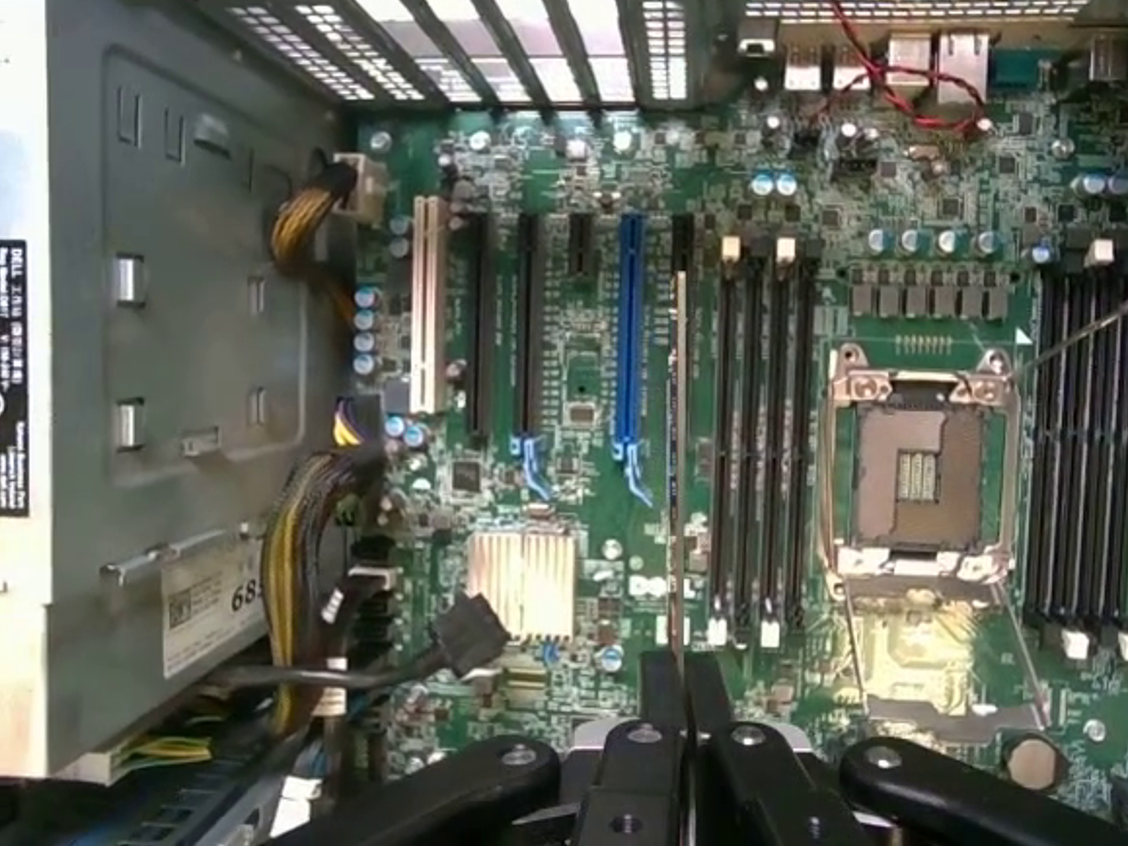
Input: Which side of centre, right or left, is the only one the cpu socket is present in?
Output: right
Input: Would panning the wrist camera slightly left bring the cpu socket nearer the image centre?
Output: no
